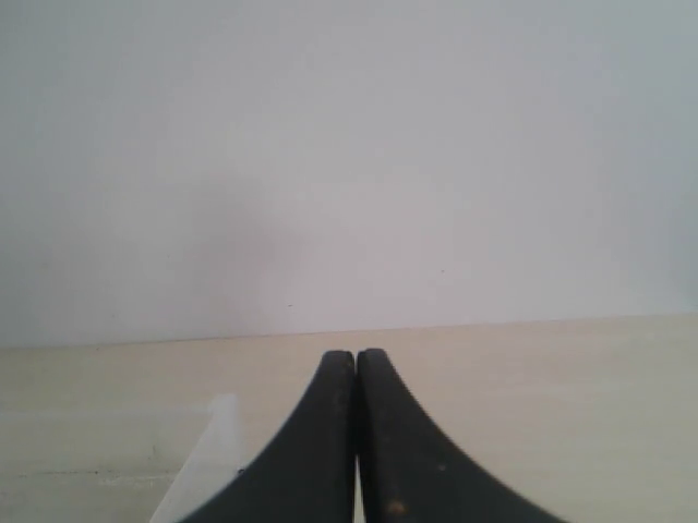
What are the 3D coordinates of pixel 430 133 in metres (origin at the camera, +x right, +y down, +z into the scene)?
(0.100, -0.130, 0.647)

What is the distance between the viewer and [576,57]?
0.617 m

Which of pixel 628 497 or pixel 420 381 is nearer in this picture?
pixel 628 497

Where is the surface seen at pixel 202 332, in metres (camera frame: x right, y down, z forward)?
(-0.201, 0.127, 0.748)

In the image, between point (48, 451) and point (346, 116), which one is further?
point (346, 116)

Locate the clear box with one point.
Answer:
(208, 451)

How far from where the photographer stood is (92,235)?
705mm

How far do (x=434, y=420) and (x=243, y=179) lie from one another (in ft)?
1.185

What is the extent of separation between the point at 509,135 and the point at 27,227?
0.621m

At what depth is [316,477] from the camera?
7.0 centimetres

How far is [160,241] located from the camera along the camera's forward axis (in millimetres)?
704

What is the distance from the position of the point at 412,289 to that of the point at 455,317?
2.82 inches

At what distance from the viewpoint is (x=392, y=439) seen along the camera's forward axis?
0.080 meters

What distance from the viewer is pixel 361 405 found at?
97 millimetres

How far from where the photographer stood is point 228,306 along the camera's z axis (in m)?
0.734

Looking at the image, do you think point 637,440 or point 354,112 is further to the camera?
point 354,112

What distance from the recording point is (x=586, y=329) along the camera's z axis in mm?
705

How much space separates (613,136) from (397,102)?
0.260m
